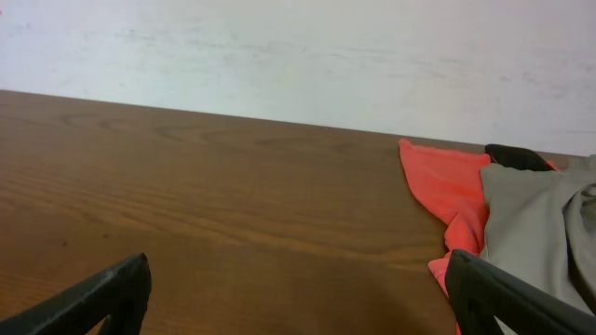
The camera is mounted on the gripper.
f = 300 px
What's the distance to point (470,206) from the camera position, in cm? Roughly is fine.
39 cm
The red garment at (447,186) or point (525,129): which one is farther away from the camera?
Point (525,129)
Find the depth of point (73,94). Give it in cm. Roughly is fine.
64 cm
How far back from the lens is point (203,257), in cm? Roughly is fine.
30 cm
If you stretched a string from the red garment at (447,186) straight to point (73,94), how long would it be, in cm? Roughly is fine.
75 cm
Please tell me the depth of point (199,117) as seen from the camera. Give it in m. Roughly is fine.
0.60 m
